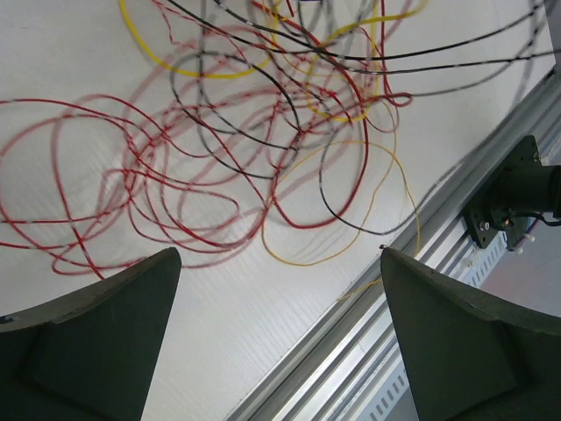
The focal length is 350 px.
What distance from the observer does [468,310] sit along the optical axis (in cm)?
7.9

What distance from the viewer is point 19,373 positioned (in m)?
0.063

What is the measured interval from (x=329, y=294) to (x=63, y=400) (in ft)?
0.950

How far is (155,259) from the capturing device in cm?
13.0

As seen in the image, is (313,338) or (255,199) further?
(313,338)

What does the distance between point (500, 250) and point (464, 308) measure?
0.514m

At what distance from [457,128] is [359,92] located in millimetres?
174

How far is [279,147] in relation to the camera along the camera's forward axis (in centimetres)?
30.0

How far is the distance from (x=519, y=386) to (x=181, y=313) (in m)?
0.241

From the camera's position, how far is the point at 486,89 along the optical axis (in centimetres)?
45.6

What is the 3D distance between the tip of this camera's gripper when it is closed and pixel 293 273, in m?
0.174

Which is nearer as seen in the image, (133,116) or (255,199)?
(133,116)

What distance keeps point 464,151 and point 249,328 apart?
1.177 ft

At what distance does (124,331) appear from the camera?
0.102 m

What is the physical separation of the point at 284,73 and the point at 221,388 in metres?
0.275

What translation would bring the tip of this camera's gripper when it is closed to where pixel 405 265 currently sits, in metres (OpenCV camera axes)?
(0.050, -0.002, -0.030)

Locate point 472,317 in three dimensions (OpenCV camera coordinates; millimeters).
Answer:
(46, 22, 76)

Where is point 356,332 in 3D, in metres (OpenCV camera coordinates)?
(0.094, 0.119, 0.365)

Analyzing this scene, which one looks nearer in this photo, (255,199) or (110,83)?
(110,83)

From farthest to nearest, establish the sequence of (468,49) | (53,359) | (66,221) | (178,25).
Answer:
(468,49)
(178,25)
(66,221)
(53,359)

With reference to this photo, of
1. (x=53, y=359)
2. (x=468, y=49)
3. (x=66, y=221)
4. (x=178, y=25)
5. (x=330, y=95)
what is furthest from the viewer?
(x=468, y=49)

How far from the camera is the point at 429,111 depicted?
1.309 ft

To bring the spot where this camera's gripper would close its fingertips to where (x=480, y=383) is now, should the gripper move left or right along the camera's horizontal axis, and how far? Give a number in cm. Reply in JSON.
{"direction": "right", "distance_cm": 4.8}

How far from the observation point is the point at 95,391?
0.087 metres

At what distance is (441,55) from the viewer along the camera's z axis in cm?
40.2

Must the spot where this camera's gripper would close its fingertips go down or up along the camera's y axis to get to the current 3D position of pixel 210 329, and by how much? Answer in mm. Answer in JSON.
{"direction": "down", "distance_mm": 71}

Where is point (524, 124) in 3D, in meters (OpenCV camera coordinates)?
(0.394, -0.148, 0.508)
